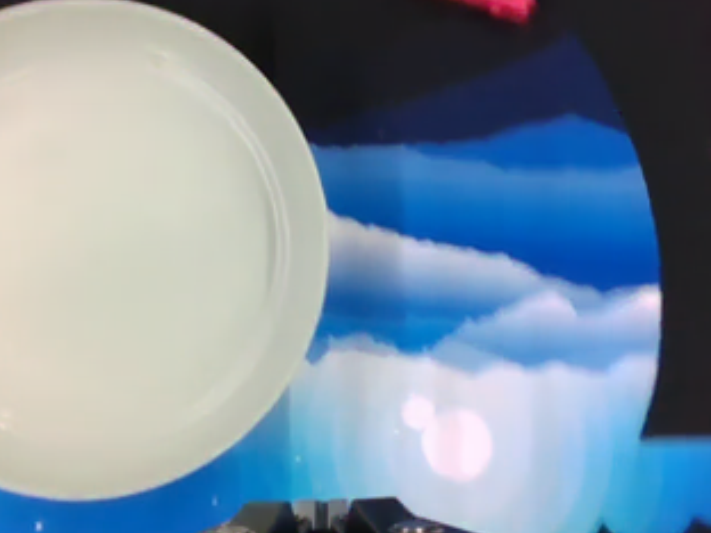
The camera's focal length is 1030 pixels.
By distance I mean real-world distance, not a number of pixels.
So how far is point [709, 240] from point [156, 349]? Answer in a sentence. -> In the real scene, point [709, 240] and point [156, 349] are separated by 23.8 centimeters, point to point.
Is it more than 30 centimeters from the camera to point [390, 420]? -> Yes.
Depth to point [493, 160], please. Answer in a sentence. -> The camera's distance to point [493, 160] comes out to 44.0 centimeters.
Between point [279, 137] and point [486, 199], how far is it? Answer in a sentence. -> Taking depth into account, point [486, 199] and point [279, 137] are 9.2 centimeters apart.
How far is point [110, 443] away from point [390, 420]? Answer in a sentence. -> Measured in 3D, the distance from point [110, 443] to point [390, 420] is 11.7 centimeters.
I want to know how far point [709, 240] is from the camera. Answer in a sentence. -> Along the camera's viewing axis, point [709, 240] is 43.8 centimeters out.
